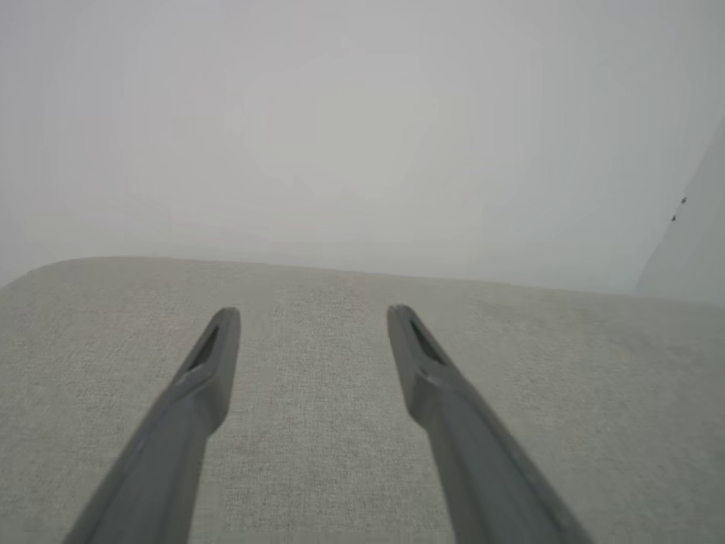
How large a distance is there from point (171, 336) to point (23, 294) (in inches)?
8.17

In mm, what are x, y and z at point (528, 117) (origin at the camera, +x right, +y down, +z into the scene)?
(259, -244, 606)

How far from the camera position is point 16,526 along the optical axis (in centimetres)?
16.8

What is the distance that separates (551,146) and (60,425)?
0.72 m

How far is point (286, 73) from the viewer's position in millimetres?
511

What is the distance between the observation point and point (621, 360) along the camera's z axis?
38.3 cm

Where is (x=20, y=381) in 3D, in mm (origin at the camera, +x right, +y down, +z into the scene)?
(-256, 83, 247)

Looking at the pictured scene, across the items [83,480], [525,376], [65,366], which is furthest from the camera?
[525,376]

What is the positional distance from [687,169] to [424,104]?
1.664 feet

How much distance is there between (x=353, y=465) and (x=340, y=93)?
0.49 meters

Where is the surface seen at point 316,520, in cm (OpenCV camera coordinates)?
(-2.5, 13.6, 20.4)

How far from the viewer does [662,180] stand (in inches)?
27.72

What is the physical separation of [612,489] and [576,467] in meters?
0.02

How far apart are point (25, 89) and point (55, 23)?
10.6 centimetres

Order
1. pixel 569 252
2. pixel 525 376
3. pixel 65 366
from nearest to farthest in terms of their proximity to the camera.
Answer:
1. pixel 65 366
2. pixel 525 376
3. pixel 569 252

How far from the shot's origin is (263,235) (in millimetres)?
622

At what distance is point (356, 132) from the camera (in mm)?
571

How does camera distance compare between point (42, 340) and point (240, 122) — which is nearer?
point (42, 340)

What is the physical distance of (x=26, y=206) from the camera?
531 mm

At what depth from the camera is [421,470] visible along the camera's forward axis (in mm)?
241

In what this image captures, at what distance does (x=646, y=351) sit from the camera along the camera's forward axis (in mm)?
407

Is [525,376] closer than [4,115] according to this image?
Yes

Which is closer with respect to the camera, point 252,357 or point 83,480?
point 83,480
